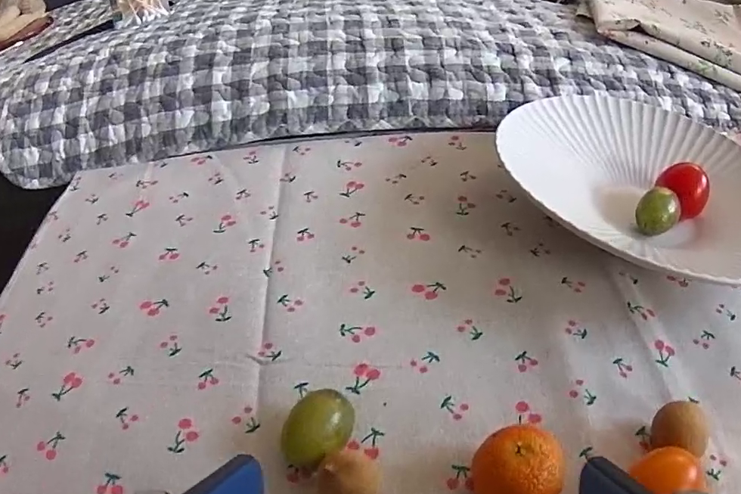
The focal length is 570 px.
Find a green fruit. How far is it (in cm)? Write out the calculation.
Position in the image: (318, 424)
Opposite edges: (286, 459), (346, 398)
Size in the image = √((346 − 286)² + (459 − 398)²) = 86 px
Physical size ≈ 3.5 cm
Depth = focal length × physical size / size in the image = 570 × 3.5 / 86 = 23.2 cm
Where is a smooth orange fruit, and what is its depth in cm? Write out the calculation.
Position in the image: (516, 476)
Opposite edges: (470, 470), (562, 470)
Size in the image = 562 − 470 = 92 px
Physical size ≈ 3.6 cm
Depth = focal length × physical size / size in the image = 570 × 3.6 / 92 = 22.3 cm
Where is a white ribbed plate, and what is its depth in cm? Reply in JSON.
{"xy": [583, 155], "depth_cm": 37.3}
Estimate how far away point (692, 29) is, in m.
0.523
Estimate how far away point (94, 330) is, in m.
0.276
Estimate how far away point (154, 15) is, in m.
0.501
